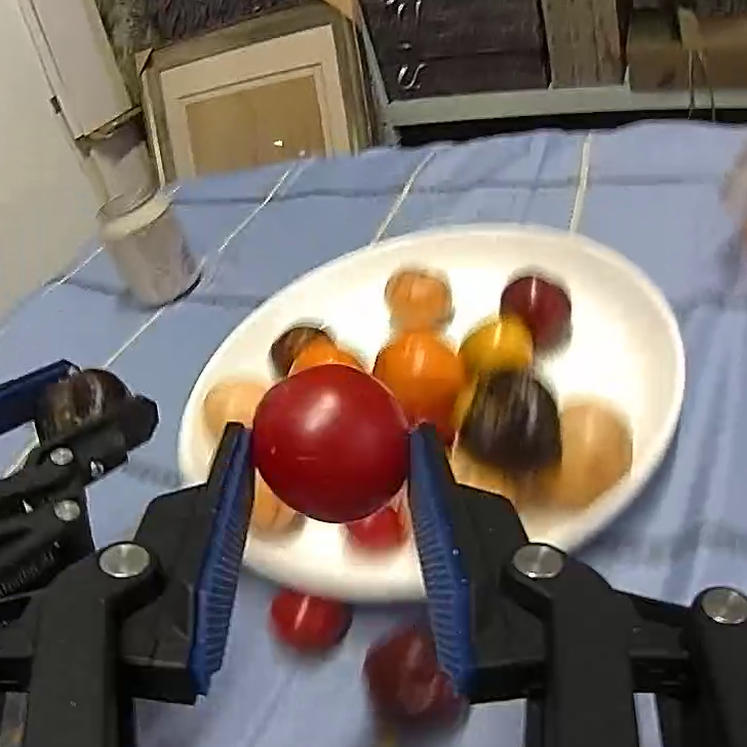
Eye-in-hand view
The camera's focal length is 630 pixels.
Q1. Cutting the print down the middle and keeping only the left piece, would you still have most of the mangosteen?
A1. Yes

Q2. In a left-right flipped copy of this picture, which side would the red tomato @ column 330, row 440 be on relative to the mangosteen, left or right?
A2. Left

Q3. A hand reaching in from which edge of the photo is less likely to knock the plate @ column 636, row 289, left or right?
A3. Left

